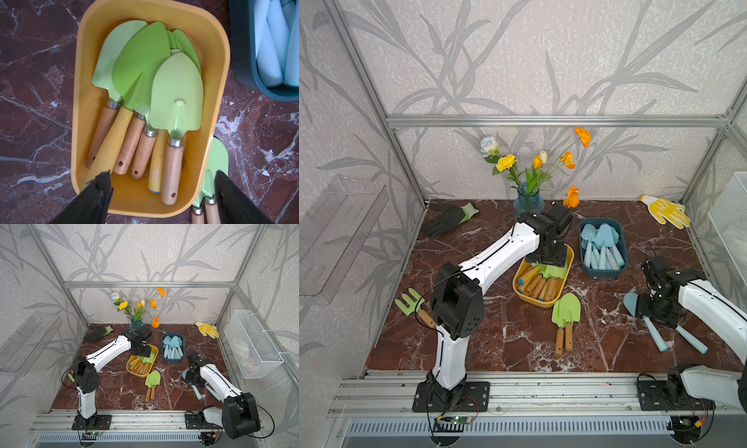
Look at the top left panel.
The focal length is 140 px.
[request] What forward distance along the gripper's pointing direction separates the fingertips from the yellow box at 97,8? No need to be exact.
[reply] The yellow box at 97,8 lies ahead of the gripper tips, along the gripper axis, by 10 centimeters.
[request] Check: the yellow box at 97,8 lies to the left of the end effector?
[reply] yes
